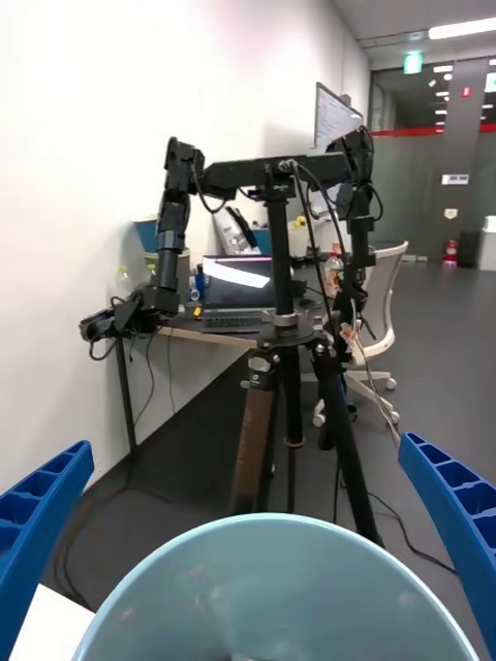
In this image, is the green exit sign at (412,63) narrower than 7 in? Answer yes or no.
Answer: no
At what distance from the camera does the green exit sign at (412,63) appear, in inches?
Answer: 208 in or so.
